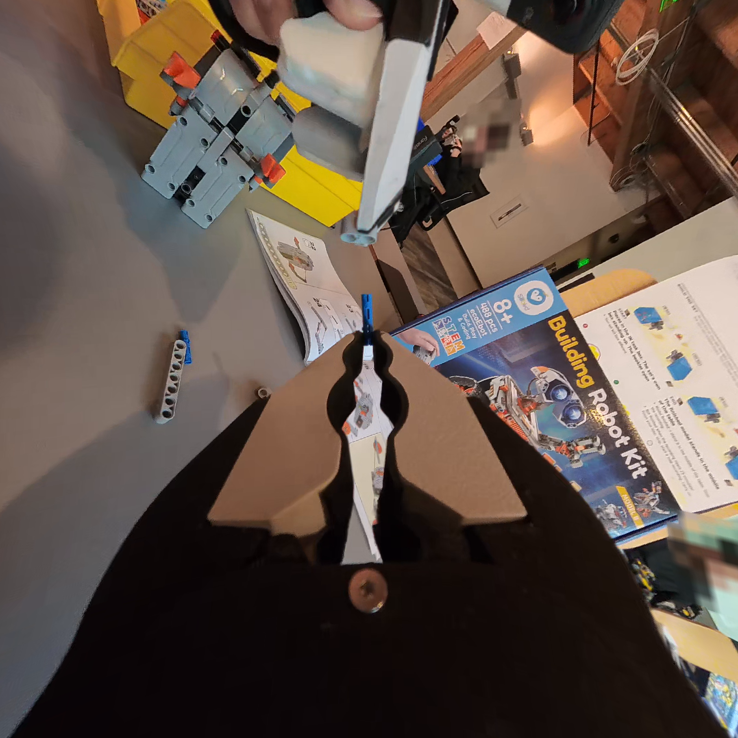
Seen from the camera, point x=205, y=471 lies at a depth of 3 inches.
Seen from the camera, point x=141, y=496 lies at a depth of 7 inches.
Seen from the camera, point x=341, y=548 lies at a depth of 10 inches.
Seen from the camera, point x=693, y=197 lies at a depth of 185 inches.
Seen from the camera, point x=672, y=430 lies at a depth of 17 inches.
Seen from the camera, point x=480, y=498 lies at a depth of 3 inches.
